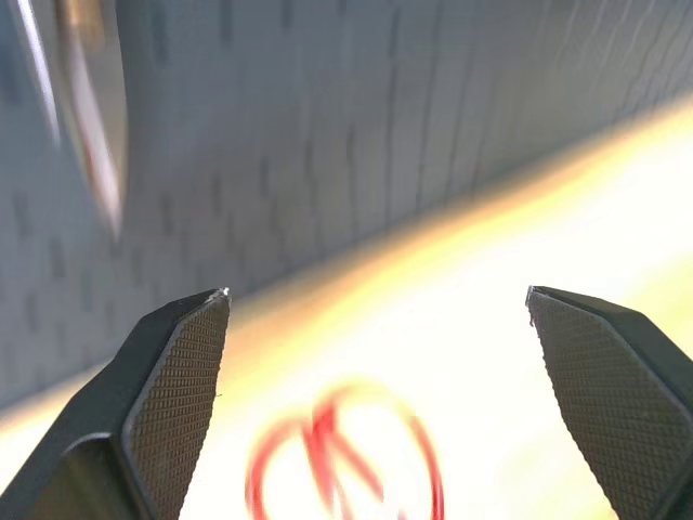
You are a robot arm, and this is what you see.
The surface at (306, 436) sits 226mm from the camera.
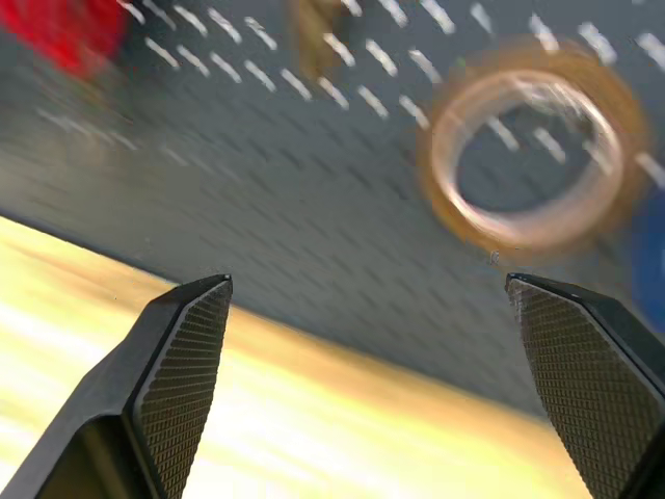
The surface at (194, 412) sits 78mm from the camera.
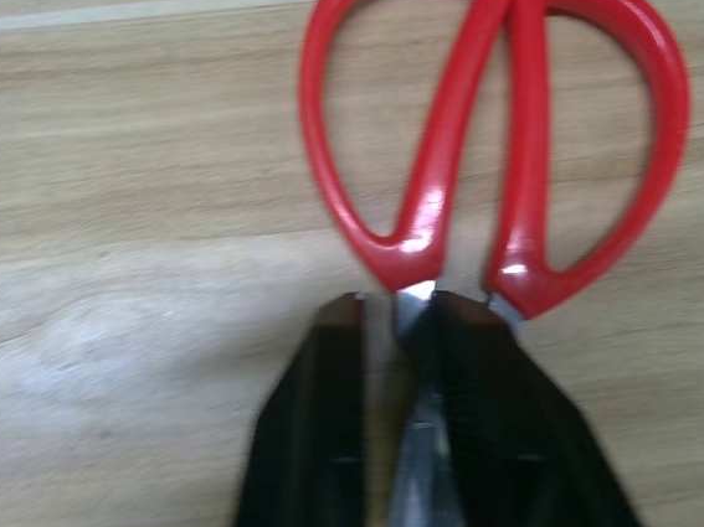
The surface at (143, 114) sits 111mm from the camera.
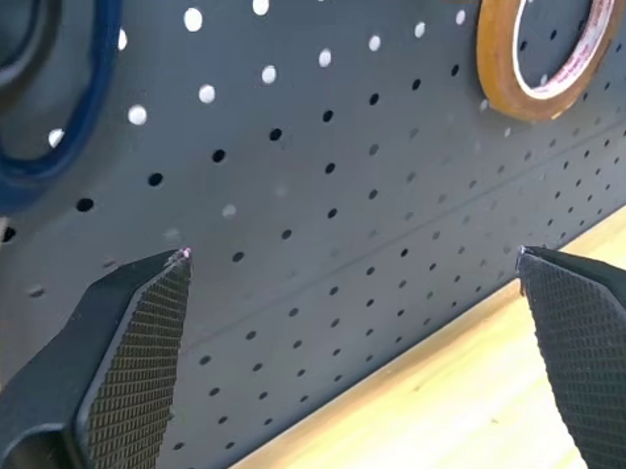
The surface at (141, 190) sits 179mm from the camera.
